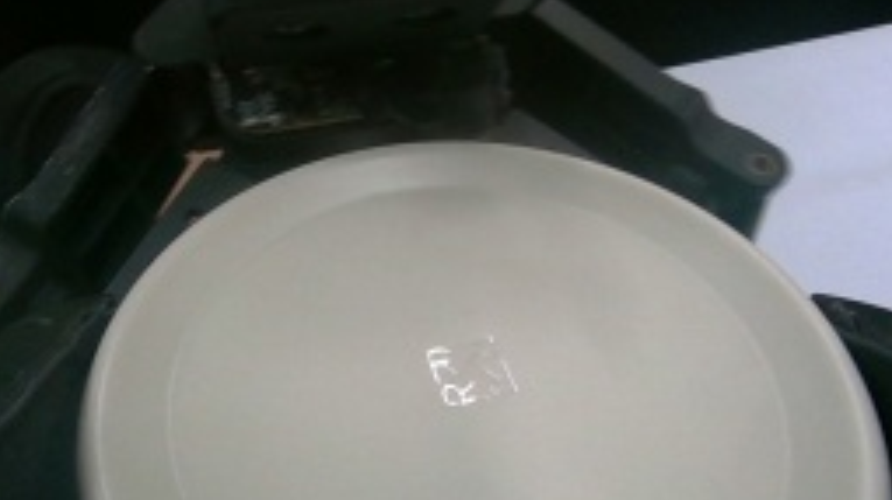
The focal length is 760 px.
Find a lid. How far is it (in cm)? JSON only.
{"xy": [484, 452], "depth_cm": 7.2}
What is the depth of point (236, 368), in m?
0.077
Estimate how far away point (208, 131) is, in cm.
14.2
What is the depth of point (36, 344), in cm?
7.9
